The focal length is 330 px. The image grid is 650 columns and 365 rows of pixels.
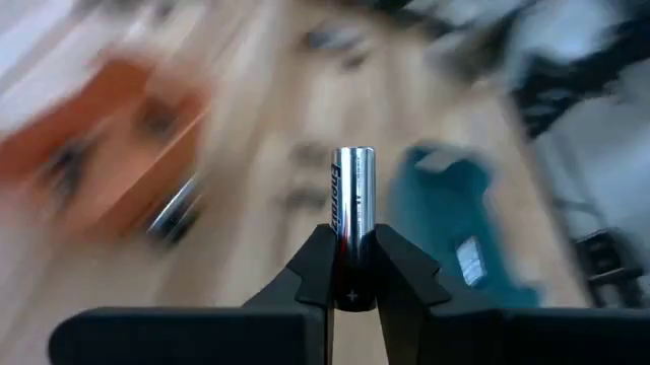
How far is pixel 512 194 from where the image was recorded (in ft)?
1.335

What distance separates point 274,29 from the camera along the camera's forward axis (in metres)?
0.469

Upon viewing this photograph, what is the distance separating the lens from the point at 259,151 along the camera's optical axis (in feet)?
1.078

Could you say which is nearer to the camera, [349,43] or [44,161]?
[44,161]

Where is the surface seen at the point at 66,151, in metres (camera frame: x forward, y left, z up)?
(0.257, 0.206, 0.027)

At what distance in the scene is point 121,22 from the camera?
382mm

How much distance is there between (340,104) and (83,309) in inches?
12.68

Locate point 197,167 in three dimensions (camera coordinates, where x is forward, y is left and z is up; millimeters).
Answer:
(296, 117, 16)

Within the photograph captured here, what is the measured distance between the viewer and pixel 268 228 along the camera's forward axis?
282 millimetres

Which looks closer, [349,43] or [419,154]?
[419,154]

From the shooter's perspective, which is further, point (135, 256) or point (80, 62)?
point (80, 62)

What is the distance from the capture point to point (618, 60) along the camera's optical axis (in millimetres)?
582

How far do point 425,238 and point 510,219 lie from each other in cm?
13.0

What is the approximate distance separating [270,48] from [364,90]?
137 mm

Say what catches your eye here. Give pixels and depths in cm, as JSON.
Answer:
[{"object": "silvery battery", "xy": [354, 217], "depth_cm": 9.2}]

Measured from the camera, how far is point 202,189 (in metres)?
0.285

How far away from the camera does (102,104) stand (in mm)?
282

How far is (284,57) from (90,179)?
0.910 feet
